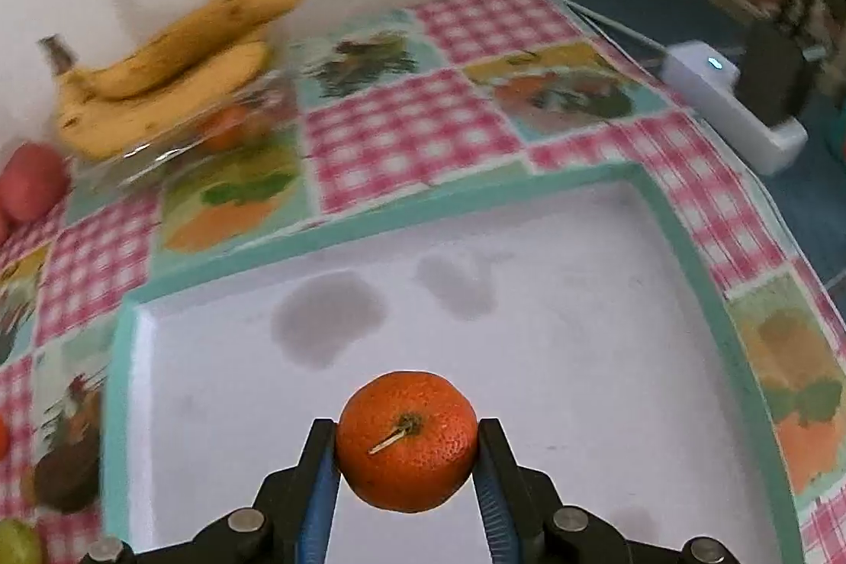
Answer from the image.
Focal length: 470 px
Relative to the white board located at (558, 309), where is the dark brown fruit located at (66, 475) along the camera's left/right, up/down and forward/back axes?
Left: 25.4cm, down: 8.9cm, back: 1.7cm.
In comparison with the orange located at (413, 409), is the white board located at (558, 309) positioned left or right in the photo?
Right.
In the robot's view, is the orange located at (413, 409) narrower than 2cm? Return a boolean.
False
